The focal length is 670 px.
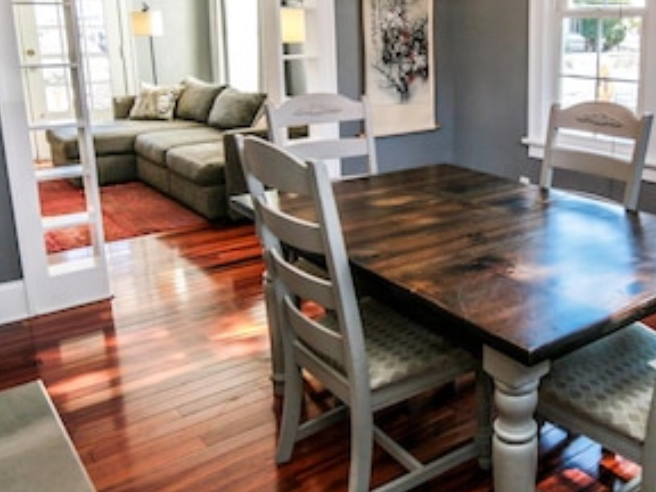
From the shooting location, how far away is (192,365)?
2.95m

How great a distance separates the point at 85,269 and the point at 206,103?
3009 mm

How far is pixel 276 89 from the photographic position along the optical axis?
4033mm

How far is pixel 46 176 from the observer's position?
3530 mm

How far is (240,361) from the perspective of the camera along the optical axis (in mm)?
2942

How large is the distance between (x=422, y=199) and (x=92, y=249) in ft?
6.69

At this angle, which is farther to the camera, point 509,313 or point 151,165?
point 151,165

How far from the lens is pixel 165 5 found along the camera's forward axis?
747 centimetres

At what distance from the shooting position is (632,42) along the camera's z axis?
10.7ft

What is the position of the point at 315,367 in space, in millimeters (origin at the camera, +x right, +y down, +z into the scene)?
(-19, 337, 1996)

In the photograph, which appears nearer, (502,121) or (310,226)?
(310,226)

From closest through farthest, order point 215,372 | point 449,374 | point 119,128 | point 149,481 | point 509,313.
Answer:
1. point 509,313
2. point 449,374
3. point 149,481
4. point 215,372
5. point 119,128

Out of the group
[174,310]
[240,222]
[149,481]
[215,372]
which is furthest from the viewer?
[240,222]

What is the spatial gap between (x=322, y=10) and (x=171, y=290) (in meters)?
1.80

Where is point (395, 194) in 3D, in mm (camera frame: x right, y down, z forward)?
(255, -193, 2459)

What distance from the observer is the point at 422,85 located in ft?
14.4

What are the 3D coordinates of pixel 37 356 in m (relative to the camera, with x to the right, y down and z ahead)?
(-1.17, 0.44, 3.18)

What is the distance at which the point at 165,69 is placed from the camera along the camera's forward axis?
767 cm

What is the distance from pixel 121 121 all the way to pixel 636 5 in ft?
16.1

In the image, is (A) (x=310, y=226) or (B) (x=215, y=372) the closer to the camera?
(A) (x=310, y=226)

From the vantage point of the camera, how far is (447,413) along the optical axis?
244 cm

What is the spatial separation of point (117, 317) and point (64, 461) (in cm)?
252

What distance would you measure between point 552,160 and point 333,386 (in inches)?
50.7
